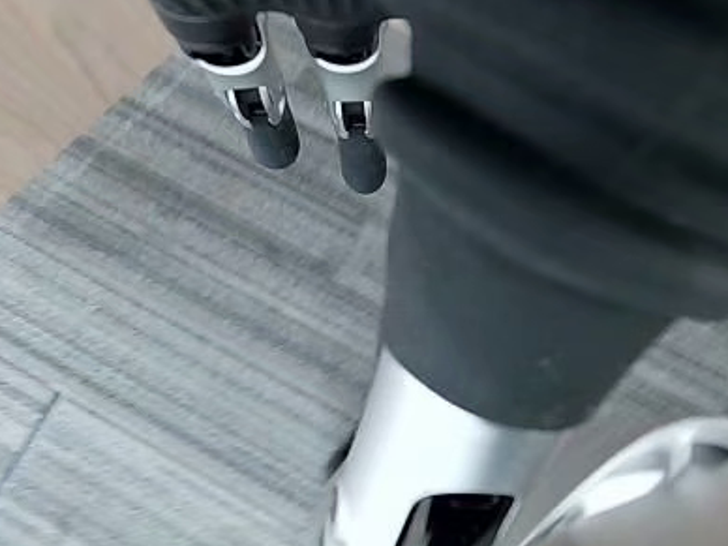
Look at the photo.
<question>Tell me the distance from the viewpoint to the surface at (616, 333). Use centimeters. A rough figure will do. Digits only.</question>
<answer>8</answer>
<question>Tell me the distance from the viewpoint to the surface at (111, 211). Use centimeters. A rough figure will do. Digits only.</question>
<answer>59</answer>
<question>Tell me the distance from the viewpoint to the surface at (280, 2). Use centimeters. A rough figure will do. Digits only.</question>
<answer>9</answer>
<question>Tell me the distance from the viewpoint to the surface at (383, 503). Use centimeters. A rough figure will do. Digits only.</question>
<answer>13</answer>
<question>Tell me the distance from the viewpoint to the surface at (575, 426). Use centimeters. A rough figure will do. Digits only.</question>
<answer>10</answer>
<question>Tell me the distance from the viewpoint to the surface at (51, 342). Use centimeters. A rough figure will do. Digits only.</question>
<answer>57</answer>
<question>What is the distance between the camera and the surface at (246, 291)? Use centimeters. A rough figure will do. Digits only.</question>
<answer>56</answer>
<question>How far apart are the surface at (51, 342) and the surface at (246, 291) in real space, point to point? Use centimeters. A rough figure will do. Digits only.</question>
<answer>19</answer>
